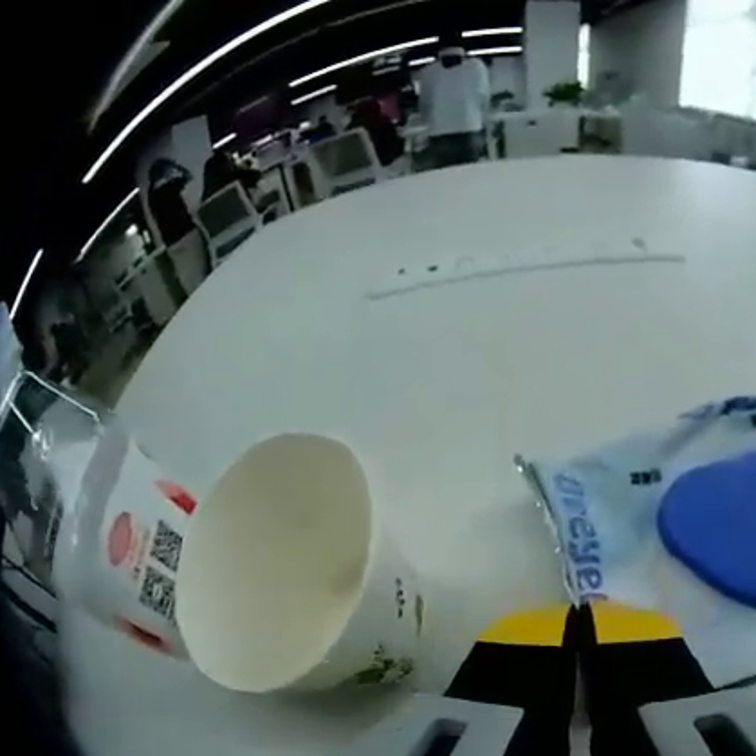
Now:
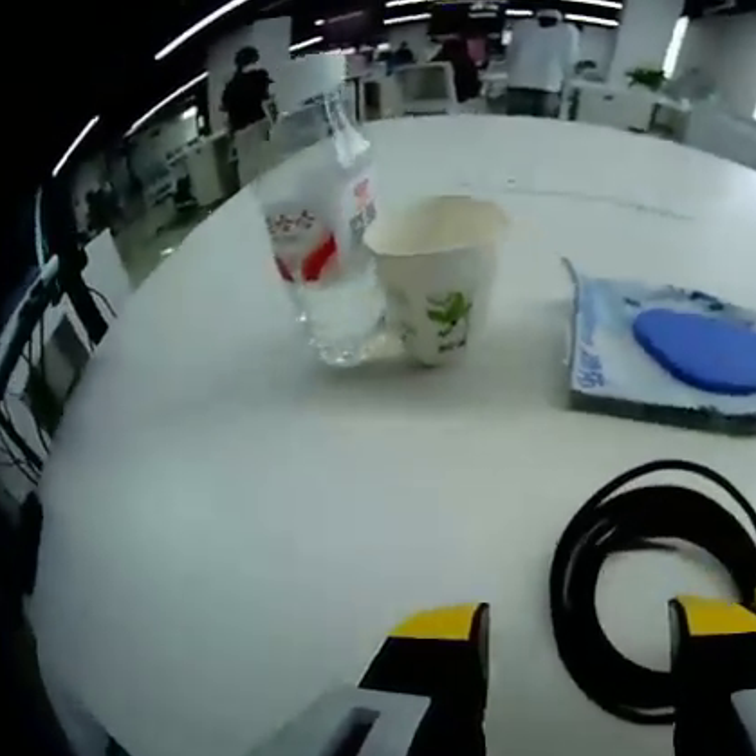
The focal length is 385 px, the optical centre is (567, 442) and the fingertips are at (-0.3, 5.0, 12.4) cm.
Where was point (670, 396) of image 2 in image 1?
[736, 649]
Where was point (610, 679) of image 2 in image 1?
out of view
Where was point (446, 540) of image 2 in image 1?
out of view
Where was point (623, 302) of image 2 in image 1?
[630, 483]
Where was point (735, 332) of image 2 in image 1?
out of view
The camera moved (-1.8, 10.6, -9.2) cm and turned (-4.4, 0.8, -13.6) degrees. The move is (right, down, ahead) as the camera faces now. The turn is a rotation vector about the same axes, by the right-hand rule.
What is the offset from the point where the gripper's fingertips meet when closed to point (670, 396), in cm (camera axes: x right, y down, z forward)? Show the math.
Same point in image 1: (736, 649)
Lens distortion: too large to triangulate
Estimated depth ≈ 21.3 cm
Right of the camera ≈ 5.9 cm
Down from the camera ≈ -2.6 cm
From the fingertips = (right, down, depth) - fingertips = (5.9, -2.6, 21.3) - (-0.3, 5.0, 12.4) = (6.2, -7.6, 8.9) cm
If I closed now, would that point be between the fingertips? no
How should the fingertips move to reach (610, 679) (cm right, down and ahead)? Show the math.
Same point in image 1: out of view, so can't triangulate
Estimated depth ≈ 13.1 cm
Right of the camera ≈ 1.7 cm
Down from the camera ≈ 9.4 cm
From the fingertips = (right, down, depth) - fingertips = (1.7, 9.4, 13.1) - (-0.3, 5.0, 12.4) = (2.0, 4.4, 0.7) cm
If I closed now, would that point be between the fingertips? no
